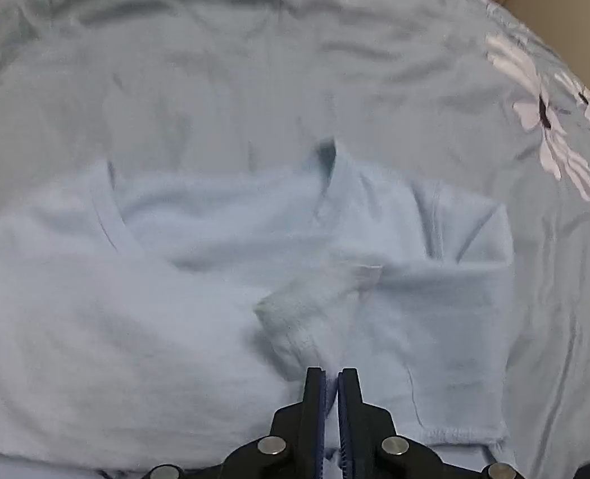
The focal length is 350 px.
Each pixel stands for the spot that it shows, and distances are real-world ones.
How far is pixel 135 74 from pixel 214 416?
0.234 metres

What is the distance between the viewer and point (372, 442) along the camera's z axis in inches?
3.07

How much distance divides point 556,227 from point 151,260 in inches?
11.19

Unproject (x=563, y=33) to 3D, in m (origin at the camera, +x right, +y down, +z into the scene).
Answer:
(1.217, -1.046, 1.027)

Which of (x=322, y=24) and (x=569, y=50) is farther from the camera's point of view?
(x=569, y=50)

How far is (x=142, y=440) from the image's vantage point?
116 mm

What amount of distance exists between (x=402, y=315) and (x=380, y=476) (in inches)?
3.71

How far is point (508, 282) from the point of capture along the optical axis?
156 millimetres

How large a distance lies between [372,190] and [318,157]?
3.8 centimetres

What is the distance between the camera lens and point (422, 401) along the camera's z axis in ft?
0.447

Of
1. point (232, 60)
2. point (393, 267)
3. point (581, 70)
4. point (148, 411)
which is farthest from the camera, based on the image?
point (581, 70)

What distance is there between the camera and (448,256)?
168 millimetres

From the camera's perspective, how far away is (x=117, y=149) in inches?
7.39

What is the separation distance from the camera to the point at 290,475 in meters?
0.068

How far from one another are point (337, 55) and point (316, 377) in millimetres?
243

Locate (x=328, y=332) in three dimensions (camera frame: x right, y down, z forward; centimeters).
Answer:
(1.4, 3.8, 13.6)

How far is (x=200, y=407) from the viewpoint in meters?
0.125

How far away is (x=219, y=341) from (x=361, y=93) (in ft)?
0.649

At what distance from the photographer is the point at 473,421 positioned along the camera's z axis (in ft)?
0.419

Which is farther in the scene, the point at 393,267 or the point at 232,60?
the point at 232,60

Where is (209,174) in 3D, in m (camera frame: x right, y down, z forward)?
(-0.048, -0.037, 0.187)

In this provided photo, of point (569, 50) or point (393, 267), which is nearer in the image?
point (393, 267)

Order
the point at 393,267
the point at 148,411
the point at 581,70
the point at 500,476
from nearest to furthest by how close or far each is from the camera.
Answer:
the point at 500,476
the point at 148,411
the point at 393,267
the point at 581,70
